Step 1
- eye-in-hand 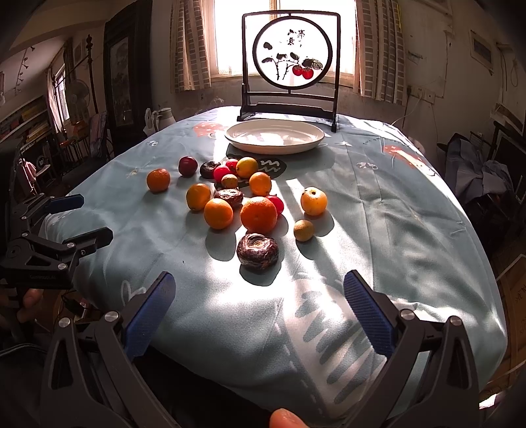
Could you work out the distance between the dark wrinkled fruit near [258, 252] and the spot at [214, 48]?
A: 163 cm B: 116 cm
A
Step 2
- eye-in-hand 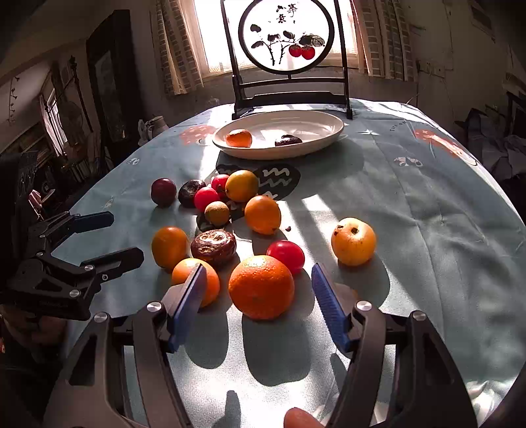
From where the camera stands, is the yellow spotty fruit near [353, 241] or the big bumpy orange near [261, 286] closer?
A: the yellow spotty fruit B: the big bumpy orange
B
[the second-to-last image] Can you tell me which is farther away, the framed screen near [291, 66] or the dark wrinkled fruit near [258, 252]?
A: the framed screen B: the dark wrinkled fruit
A
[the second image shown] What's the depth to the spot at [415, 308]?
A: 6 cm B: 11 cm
B
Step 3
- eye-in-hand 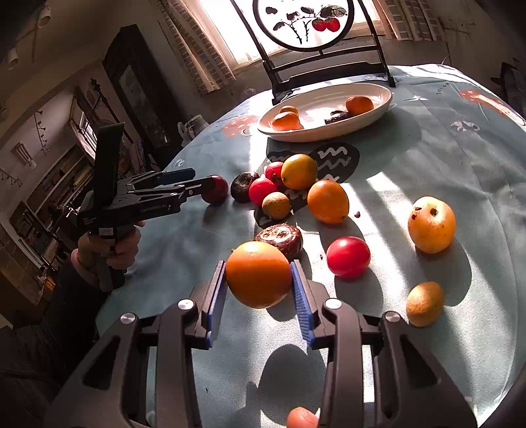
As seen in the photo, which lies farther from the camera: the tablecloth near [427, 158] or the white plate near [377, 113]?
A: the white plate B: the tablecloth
A
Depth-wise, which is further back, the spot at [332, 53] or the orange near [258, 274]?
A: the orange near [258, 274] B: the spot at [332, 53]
B
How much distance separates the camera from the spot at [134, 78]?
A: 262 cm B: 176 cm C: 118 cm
C
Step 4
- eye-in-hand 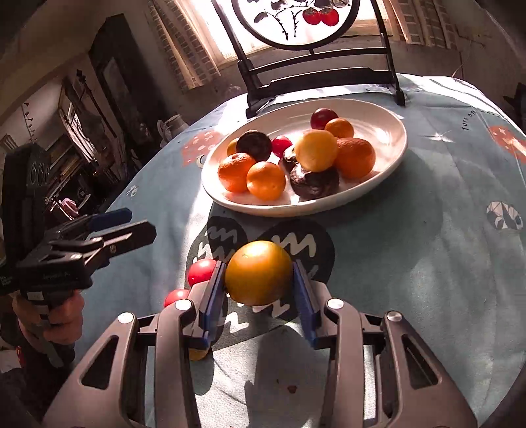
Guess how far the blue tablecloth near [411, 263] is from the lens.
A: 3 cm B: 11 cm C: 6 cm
B
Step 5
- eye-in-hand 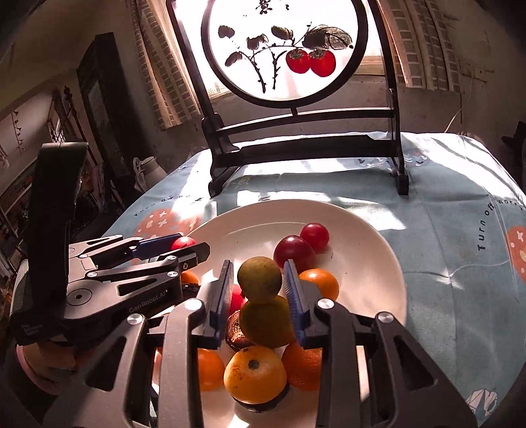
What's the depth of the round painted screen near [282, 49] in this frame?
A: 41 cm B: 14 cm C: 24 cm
C
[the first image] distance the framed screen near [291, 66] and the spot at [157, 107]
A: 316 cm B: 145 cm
B
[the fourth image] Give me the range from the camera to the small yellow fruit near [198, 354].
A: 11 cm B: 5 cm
A
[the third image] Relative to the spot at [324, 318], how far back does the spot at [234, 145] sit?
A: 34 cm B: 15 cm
A
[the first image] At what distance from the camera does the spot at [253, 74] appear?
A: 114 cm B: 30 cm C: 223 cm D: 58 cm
A
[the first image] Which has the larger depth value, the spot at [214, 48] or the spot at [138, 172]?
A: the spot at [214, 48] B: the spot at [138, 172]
A
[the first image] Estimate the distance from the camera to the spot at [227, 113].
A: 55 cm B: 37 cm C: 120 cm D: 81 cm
D
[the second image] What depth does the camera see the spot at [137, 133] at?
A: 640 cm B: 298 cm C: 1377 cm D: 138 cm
D
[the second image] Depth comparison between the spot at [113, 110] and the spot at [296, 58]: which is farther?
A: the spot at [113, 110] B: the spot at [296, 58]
A
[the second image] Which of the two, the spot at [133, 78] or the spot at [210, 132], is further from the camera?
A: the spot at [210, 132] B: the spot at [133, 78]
B
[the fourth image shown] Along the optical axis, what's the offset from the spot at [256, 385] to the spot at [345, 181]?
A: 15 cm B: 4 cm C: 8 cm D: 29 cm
C
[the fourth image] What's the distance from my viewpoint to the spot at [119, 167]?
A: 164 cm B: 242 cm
A
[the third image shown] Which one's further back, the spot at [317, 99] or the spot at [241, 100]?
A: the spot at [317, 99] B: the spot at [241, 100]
B
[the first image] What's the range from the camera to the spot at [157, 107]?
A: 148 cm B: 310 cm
A
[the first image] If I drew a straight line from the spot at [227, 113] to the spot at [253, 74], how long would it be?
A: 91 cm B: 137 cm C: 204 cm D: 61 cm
D
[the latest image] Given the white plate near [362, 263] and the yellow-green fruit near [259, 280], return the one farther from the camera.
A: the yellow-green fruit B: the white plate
B
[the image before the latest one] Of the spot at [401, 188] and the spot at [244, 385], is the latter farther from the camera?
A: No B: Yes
A
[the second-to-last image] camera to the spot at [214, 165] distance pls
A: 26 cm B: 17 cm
A
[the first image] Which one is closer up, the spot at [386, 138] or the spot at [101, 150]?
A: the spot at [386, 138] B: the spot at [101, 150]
A
